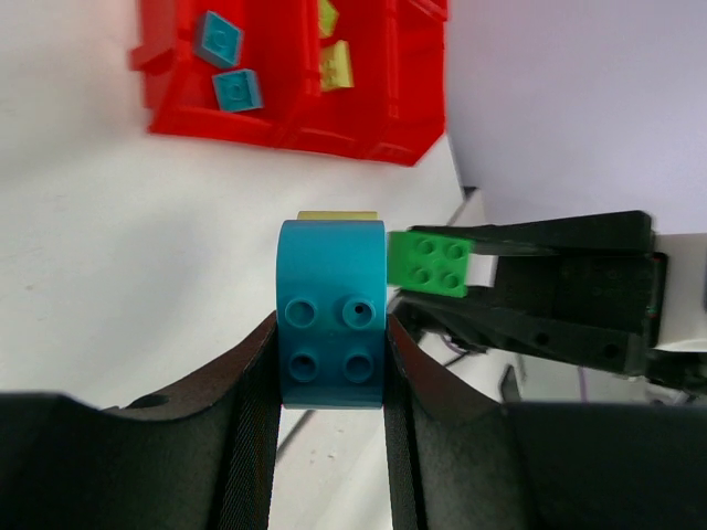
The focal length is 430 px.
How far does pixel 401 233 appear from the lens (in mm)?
235

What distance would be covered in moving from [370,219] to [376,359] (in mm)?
45

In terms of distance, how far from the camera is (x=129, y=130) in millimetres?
327

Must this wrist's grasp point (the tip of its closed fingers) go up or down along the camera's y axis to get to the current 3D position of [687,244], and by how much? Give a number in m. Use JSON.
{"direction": "up", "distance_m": 0.029}

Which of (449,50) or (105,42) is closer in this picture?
(105,42)

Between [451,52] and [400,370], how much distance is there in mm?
686

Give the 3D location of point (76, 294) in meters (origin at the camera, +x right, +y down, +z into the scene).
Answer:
(-0.196, 0.019, 0.305)

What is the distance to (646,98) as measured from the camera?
0.571 metres

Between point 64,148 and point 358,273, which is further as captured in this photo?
point 64,148

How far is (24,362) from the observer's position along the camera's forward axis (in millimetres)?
284

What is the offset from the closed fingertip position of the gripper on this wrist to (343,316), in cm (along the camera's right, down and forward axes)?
(0.3, -0.5, -3.2)

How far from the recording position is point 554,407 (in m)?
0.034

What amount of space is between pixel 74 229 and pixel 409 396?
1.004 ft

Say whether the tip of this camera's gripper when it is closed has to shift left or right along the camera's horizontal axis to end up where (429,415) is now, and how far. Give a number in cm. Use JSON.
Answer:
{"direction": "right", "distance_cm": 1.8}

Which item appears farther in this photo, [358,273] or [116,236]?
[116,236]

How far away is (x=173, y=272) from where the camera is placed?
1.184 ft

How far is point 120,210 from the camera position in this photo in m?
0.325

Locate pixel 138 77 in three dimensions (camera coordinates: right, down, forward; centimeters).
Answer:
(-16.4, -14.6, 32.8)

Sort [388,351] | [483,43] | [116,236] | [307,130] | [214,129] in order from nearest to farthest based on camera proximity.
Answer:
1. [388,351]
2. [116,236]
3. [214,129]
4. [307,130]
5. [483,43]

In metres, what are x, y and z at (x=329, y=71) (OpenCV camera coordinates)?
(-0.024, -0.208, 0.456)

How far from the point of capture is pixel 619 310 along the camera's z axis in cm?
21.7

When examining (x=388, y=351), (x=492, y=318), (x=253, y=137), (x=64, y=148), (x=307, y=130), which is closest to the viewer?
(x=388, y=351)

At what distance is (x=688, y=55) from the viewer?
0.520 meters

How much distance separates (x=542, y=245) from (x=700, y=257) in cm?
7.0

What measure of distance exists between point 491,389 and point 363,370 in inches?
35.04

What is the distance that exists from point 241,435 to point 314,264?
0.051 m

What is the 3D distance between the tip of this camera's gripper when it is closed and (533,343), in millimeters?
128
